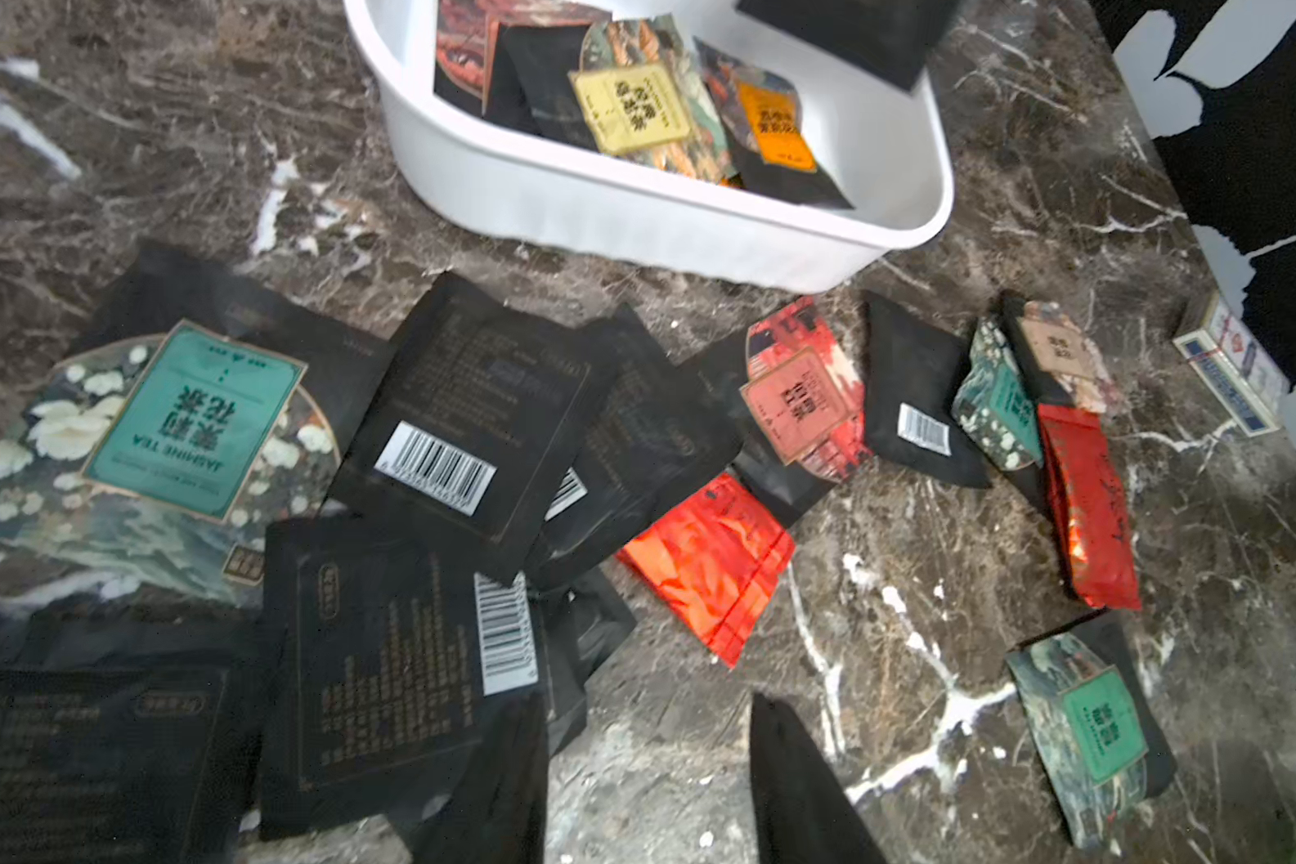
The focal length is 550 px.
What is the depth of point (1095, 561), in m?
0.28
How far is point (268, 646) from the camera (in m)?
0.15
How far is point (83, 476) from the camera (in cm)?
15.2
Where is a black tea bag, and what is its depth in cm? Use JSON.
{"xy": [488, 401], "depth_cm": 19.0}
